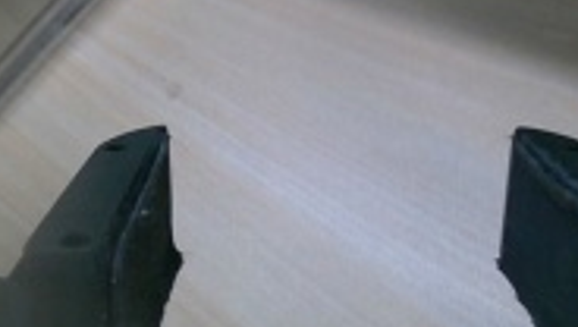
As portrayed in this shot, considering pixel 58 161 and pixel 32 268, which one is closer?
pixel 32 268

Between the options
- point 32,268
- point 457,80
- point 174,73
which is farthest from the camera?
point 174,73

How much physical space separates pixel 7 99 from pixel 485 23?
0.580 ft

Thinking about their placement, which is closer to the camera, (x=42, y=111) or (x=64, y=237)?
(x=64, y=237)

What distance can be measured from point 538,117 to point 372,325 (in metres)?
0.064

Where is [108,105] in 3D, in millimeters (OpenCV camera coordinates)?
(-62, -20, 234)

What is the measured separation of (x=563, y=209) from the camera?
0.271 feet

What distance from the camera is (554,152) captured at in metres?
0.090

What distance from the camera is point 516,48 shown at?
6.98 inches

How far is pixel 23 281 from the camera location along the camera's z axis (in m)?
0.071

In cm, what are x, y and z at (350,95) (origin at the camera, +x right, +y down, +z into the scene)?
(1.7, -1.9, 19.2)

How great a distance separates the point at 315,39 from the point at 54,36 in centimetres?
11.4

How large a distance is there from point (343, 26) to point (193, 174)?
0.064m

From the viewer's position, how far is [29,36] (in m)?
0.263

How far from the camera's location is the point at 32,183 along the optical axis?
0.229 meters

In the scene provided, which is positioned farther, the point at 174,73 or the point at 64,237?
the point at 174,73

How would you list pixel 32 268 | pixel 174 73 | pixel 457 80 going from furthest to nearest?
pixel 174 73, pixel 457 80, pixel 32 268

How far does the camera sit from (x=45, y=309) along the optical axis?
0.071m

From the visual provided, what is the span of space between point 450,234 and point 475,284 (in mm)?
13

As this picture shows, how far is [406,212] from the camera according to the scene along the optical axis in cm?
16.7

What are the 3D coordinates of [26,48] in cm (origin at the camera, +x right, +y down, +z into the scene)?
(-10.2, -4.5, 26.2)

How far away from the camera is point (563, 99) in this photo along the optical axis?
0.541 feet

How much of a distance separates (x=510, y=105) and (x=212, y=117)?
8.8cm
